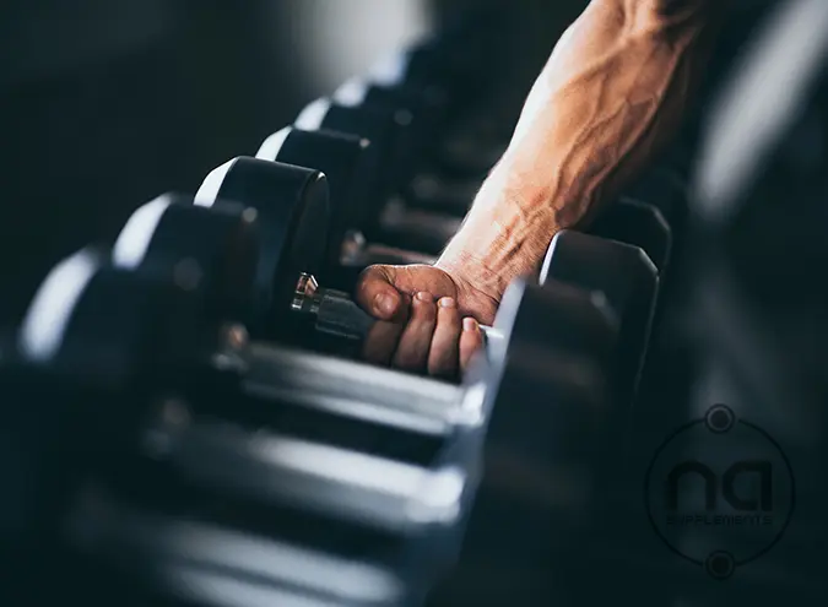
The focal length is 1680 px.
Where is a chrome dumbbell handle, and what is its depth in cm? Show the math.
Position in the image: (340, 310)
Edges: (293, 301), (494, 337)
Span in pixels = √((494 − 293)² + (337 − 301)²) = 204 px
True span ≈ 13.0 cm
Depth = focal length × true span / span in pixels = 1680 × 13.0 / 204 = 107.1 cm
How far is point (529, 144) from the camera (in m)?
1.24
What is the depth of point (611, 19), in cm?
127.7
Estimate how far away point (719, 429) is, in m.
1.59
